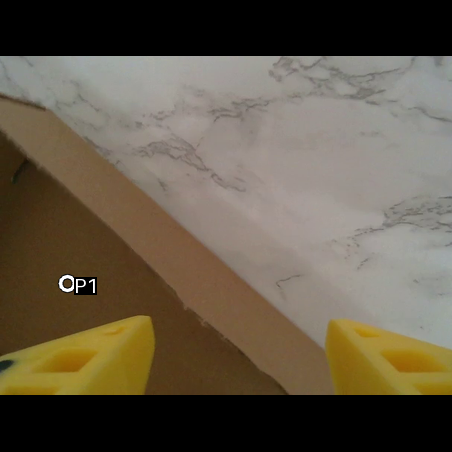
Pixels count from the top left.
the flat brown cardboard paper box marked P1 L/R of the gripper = left
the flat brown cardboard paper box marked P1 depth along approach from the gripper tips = 7.3 cm
